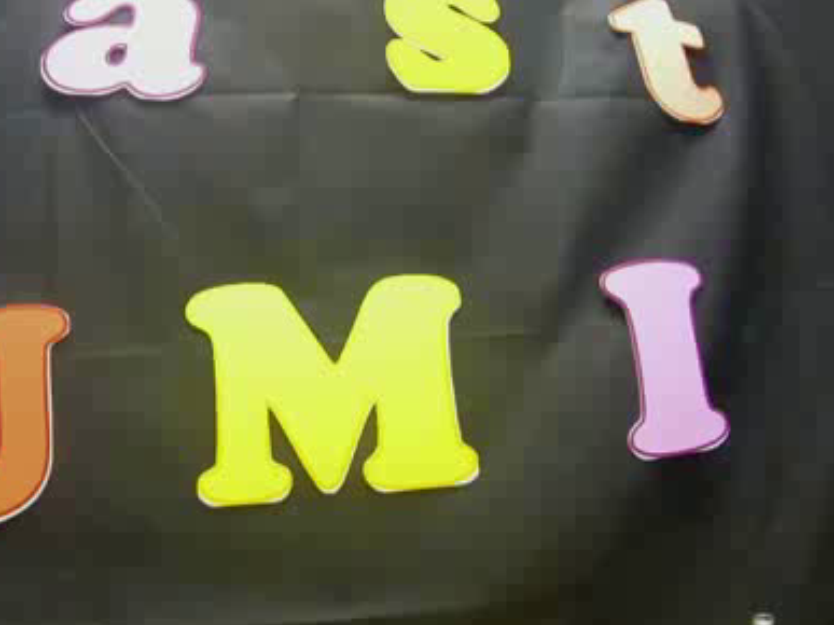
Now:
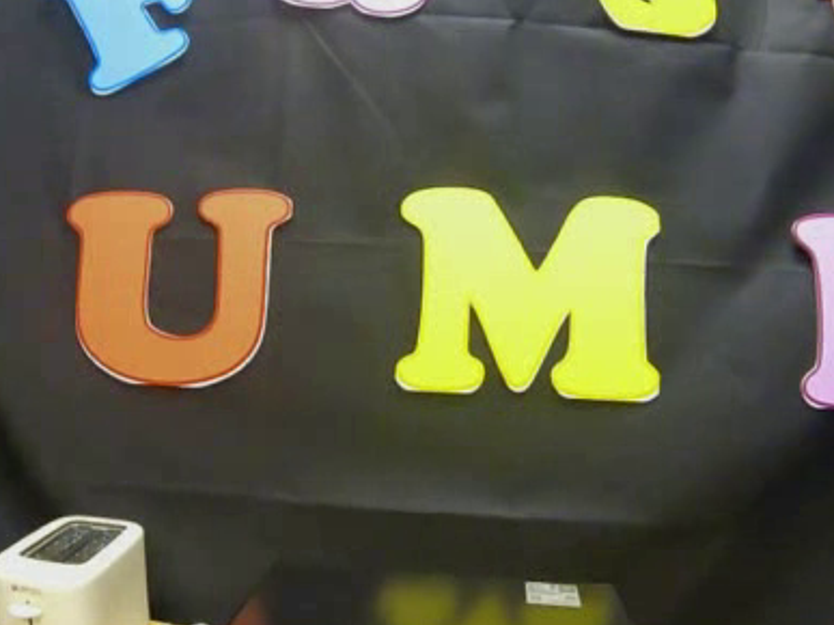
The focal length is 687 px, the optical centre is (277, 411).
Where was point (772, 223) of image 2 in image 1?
[579, 279]
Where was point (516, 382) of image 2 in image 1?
[326, 483]
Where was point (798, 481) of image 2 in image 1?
[638, 536]
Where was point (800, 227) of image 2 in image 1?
[609, 279]
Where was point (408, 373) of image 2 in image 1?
[211, 488]
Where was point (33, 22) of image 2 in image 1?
out of view
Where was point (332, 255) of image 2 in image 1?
[116, 369]
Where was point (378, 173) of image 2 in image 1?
[158, 275]
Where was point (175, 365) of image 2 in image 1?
out of view
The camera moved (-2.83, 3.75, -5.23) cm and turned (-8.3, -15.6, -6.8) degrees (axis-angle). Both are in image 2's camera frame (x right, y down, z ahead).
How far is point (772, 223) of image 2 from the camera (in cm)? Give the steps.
Match in image 1: (579, 279)
Lens distortion: too large to triangulate
Estimated depth ≈ 67.5 cm
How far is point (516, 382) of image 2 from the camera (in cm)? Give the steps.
Match in image 1: (326, 483)
Lens distortion: too large to triangulate
Estimated depth ≈ 77.1 cm
